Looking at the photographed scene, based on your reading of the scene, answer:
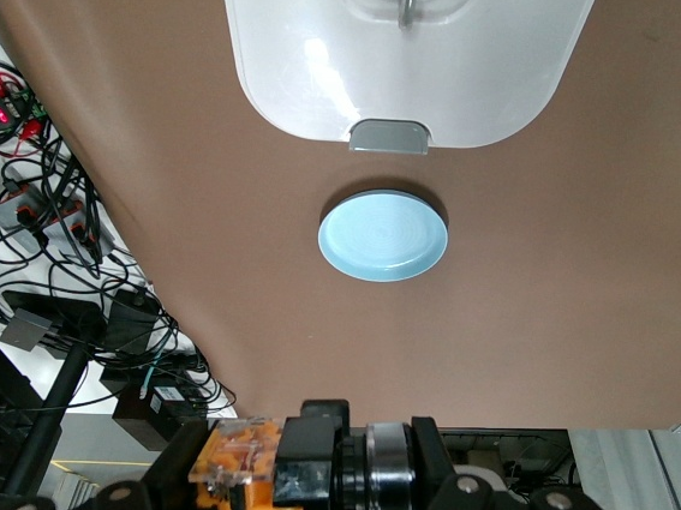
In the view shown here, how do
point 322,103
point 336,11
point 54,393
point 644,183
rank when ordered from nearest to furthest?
point 336,11 → point 322,103 → point 644,183 → point 54,393

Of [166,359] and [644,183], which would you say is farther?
[166,359]

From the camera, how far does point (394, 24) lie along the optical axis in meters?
0.314

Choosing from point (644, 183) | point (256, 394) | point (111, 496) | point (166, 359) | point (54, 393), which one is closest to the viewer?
point (111, 496)

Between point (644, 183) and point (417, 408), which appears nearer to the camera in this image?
point (644, 183)

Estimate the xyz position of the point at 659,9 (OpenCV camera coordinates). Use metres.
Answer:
(0.300, -0.231, 0.440)

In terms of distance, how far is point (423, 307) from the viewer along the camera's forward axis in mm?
842

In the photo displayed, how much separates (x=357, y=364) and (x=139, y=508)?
0.949 m

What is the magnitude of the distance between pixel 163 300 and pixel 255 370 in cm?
30.7

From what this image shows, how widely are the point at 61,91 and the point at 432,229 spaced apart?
1.646 feet

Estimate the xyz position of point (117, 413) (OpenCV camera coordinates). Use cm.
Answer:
(-53.7, 38.1, 109.9)

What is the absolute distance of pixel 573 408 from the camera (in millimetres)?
1149

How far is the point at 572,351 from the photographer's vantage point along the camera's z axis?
933 millimetres

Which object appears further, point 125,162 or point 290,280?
point 290,280

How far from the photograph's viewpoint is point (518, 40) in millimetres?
316

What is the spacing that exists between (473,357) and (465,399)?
21.7 cm

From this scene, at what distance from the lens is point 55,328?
96.1 centimetres

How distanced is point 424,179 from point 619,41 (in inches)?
9.90

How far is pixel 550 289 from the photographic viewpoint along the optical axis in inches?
30.80

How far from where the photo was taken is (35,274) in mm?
845

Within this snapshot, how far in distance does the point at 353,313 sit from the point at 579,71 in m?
0.539

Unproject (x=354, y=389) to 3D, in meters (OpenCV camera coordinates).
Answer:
(0.035, 0.330, 1.131)

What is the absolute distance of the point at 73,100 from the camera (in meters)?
0.552
